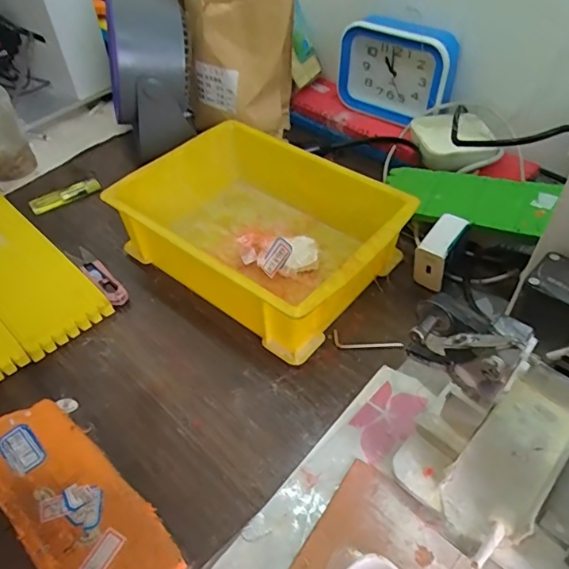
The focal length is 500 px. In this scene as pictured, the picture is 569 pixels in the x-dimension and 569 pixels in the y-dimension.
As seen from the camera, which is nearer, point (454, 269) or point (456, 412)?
point (456, 412)

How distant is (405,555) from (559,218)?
244 millimetres

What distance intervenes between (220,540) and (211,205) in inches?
13.97

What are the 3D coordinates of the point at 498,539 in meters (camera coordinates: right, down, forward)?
(0.126, 0.150, 0.292)

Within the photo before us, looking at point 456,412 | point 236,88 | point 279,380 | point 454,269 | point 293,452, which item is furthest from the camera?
point 236,88

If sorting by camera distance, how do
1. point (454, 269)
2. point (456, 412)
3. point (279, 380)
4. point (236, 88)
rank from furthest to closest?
point (236, 88) → point (454, 269) → point (279, 380) → point (456, 412)

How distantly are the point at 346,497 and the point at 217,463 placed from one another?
96 mm

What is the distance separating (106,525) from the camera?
1.057 feet

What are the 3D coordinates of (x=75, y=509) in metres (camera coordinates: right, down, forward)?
(-0.140, 0.151, 0.332)

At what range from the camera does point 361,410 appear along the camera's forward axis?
38.7cm

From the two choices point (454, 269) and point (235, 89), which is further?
point (235, 89)

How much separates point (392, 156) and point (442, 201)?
13.1 centimetres

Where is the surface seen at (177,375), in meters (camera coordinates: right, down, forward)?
(-0.091, 0.078, 0.423)

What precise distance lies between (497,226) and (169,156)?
331mm

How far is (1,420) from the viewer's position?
383mm

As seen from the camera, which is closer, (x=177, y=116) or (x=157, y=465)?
(x=157, y=465)

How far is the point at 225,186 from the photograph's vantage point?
57.2 cm

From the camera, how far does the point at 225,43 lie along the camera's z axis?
0.565 meters

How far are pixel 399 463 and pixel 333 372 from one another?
0.324 feet

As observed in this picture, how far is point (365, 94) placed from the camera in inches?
25.48

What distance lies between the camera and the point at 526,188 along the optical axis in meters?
0.459

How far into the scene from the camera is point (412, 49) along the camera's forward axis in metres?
0.579

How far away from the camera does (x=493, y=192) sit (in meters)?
0.471
